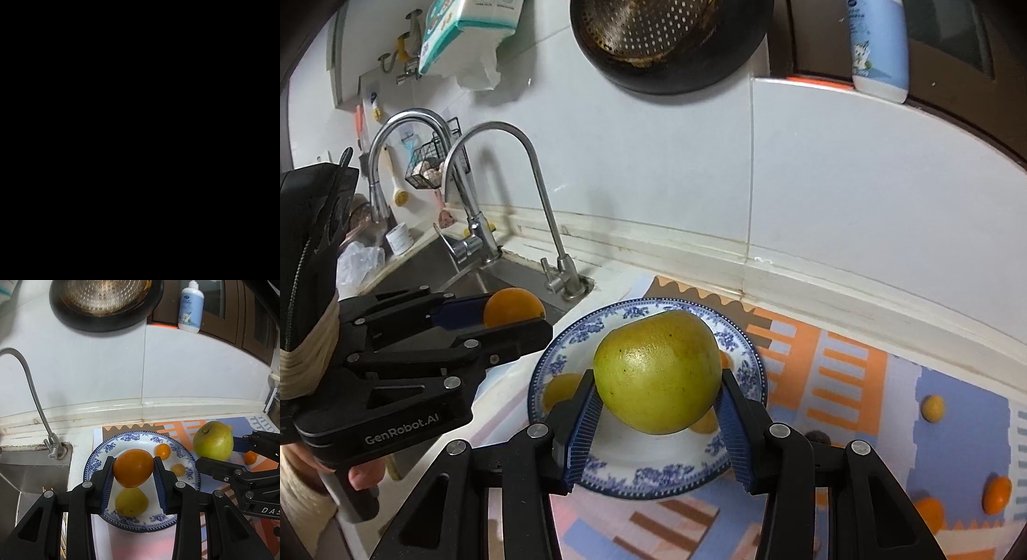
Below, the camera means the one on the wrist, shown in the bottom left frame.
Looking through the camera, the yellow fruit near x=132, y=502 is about 0.154 metres away.
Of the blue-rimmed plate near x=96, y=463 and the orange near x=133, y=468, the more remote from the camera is the blue-rimmed plate.
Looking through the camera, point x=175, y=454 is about 0.271 metres away.
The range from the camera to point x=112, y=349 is 0.252 metres.
